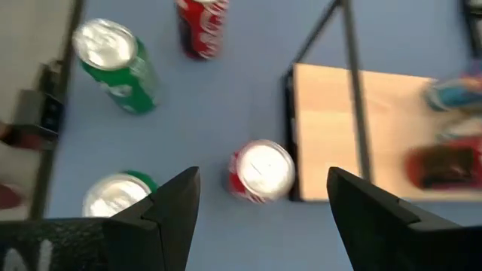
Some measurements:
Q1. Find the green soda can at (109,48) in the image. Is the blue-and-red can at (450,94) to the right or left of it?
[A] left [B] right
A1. B

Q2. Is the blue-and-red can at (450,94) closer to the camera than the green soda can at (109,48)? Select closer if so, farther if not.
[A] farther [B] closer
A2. A

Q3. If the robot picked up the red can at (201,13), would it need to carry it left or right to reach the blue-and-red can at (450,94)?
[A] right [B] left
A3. A

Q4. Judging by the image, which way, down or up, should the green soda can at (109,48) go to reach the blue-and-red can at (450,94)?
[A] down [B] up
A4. A

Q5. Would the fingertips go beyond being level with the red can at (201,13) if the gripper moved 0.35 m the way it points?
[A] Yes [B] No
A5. A

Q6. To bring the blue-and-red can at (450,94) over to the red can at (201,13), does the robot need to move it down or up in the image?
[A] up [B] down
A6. A

